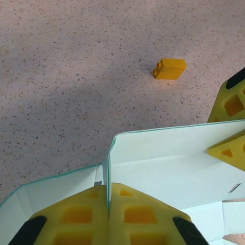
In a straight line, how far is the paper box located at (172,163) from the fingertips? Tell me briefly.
I'd put it at 5.7 centimetres.

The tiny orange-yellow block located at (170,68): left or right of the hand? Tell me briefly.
Going by the photo, right.

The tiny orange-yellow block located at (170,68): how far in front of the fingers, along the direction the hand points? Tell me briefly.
I'd say 23.5 centimetres.

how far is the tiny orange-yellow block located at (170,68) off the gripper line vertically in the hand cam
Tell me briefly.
Should be 1.0 centimetres up.

